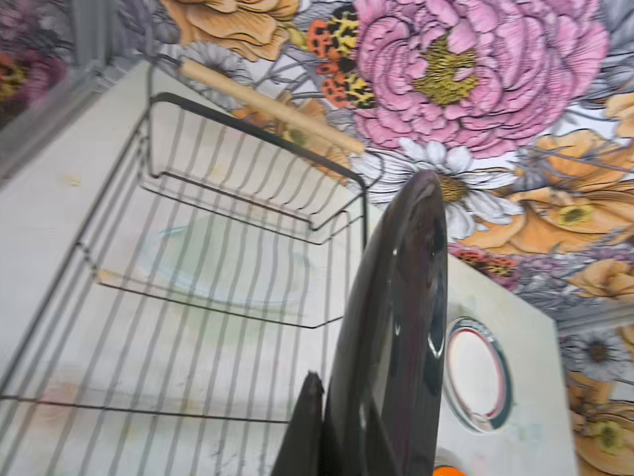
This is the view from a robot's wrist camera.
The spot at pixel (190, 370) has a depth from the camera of 0.449 metres.
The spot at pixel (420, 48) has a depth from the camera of 0.434 metres.
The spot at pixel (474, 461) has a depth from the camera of 0.599 metres.
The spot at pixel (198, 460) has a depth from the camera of 0.421 metres.
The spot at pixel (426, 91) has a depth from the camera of 0.479 metres.
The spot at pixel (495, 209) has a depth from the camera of 0.631 metres.
